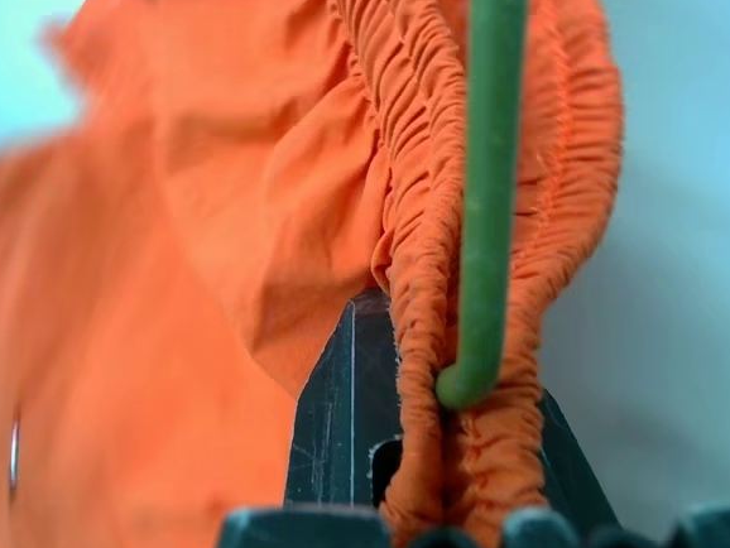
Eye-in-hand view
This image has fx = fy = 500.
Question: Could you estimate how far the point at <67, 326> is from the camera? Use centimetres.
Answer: About 21.9 centimeters.

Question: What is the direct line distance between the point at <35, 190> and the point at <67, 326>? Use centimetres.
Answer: Just about 6.8 centimeters.

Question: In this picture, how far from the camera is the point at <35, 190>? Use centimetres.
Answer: 23.2 centimeters or so.

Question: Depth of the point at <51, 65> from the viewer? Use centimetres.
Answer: That's 26.7 centimeters.

